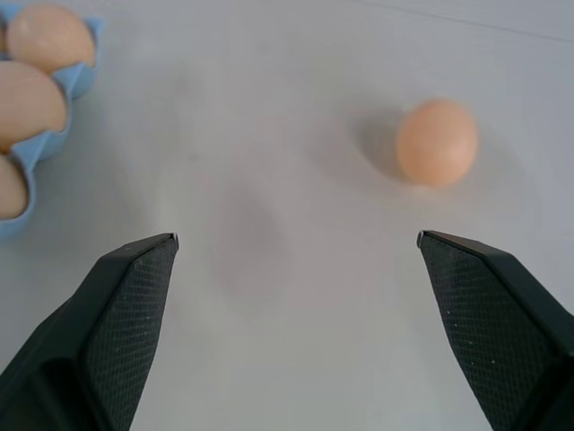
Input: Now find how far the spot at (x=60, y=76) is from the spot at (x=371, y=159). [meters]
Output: 0.174m.
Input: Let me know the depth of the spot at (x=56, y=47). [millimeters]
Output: 183mm.
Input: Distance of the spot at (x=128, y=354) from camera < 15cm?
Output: Yes.
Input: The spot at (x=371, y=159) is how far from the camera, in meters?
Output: 0.201m.
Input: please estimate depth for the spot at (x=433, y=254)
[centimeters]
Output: 9.7cm.
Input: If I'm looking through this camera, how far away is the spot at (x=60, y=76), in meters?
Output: 0.185m.
